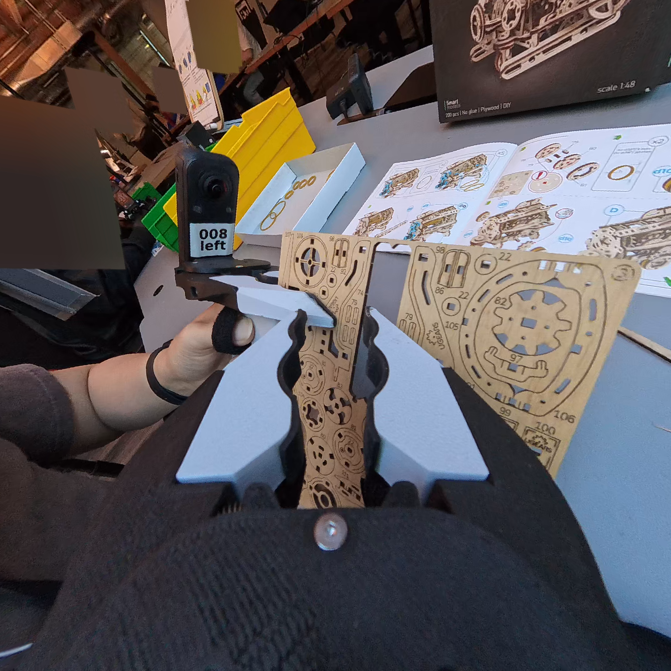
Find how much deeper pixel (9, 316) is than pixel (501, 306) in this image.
~775 mm
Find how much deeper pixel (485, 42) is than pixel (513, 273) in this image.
~156 mm
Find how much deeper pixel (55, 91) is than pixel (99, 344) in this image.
~3753 mm
